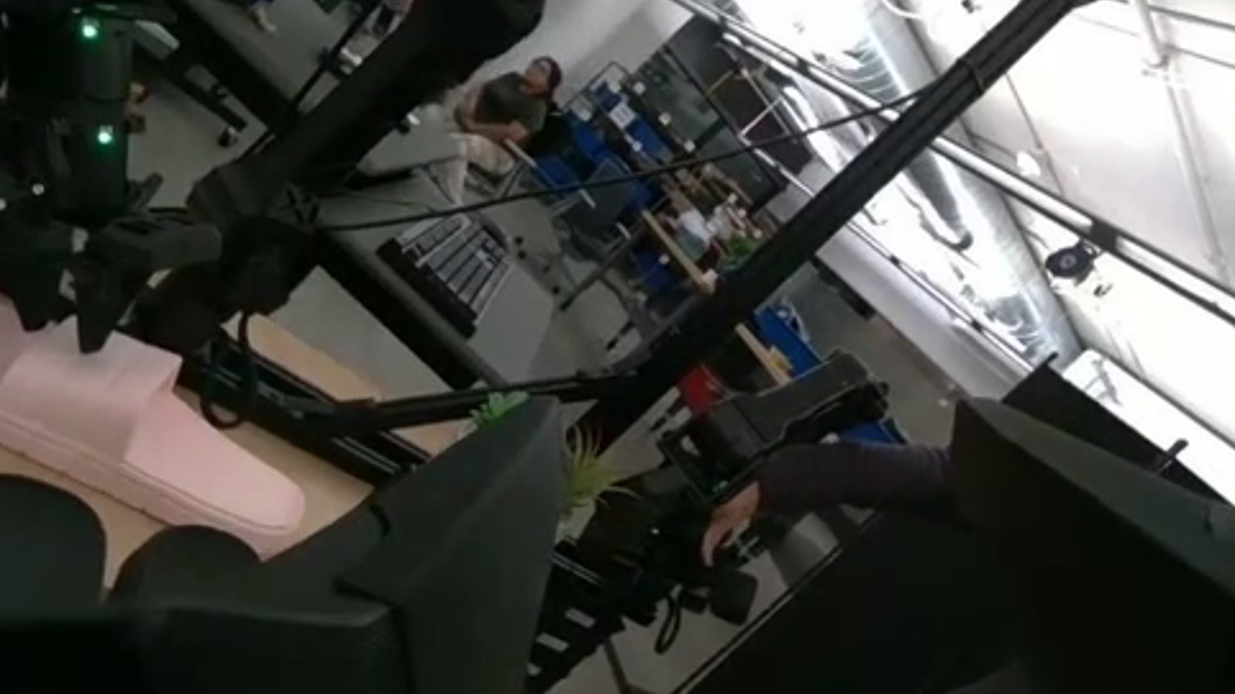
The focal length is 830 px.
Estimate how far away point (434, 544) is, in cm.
6.7
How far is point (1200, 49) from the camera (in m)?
3.158
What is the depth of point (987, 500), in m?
0.097
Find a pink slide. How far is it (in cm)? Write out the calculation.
Position in the image: (83, 413)
Edges: (76, 477), (140, 340)
Span in pixels = √((140 - 76)² + (477 - 340)²) = 151 px
Physical span ≈ 9.7 cm
Distance from the camera = focal length × physical span / span in pixels = 830 × 9.7 / 151 = 53.3 cm
